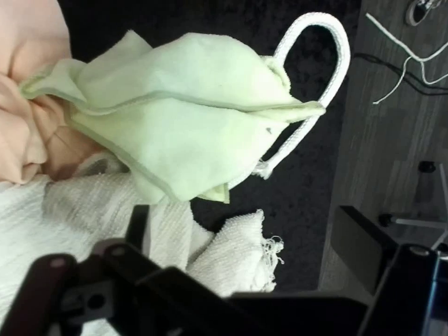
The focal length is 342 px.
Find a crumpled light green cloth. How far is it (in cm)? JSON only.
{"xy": [177, 126], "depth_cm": 24.6}
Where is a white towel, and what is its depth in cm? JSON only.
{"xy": [4, 228], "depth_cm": 22.6}
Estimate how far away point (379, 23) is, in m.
1.58
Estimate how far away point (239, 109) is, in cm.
26.3
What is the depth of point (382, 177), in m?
1.84
